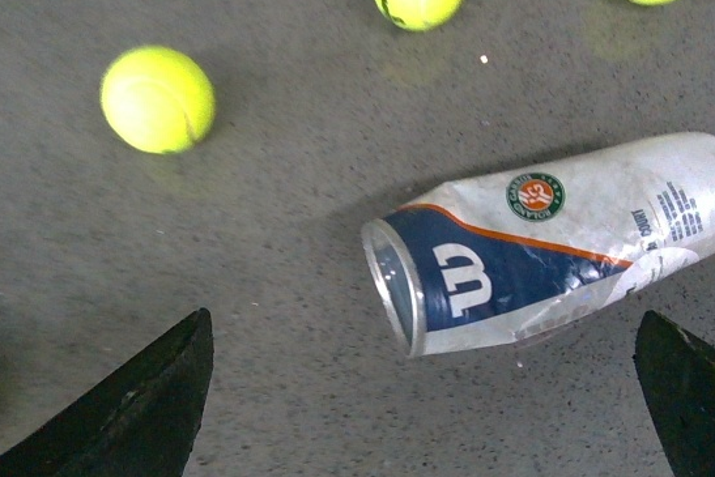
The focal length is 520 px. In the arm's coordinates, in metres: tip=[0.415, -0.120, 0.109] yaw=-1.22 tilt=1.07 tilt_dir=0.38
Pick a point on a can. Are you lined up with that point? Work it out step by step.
Can: at (499, 258)
Where the gripper would land if it went straight down: (396, 461)
Error right in the image ≈ 0.050 m
Error up in the image ≈ 0.082 m
Image right, in the arm's axes = (cos(yaw), sin(yaw)) = (cos(-1.22), sin(-1.22)) = (0.344, -0.939)
Image up, in the arm's axes = (-sin(yaw), cos(yaw)) = (0.939, 0.344)
Move = error right * image right + error up * image up = 0.050 * (0.344, -0.939) + 0.082 * (0.939, 0.344) = (0.094, -0.019) m
Target = tip + move = (0.415, -0.120) + (0.094, -0.019) = (0.509, -0.139) m
Distance to move = sqrt(0.094^2 + (-0.019)^2) = 0.096 m
Lined up (within 0.02 m)? 0.096 >= 0.02, so no
